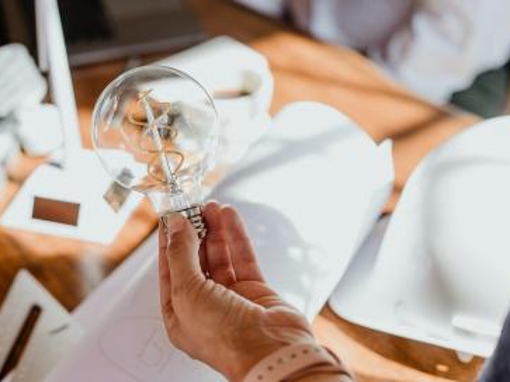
Taking its longest dimension, the light bulb located at (158, 138) measures about 114 mm.
From the image, the width of the light bulb located at (158, 138) is estimated at 79 mm.
In real life, the bulb filament located at (158, 135) is about 65 mm long.
Width-wise, the screw thread of bulb located at (193, 219) comes in at 25 mm.
The bulb filament located at (158, 135) is roughly 24 mm across.
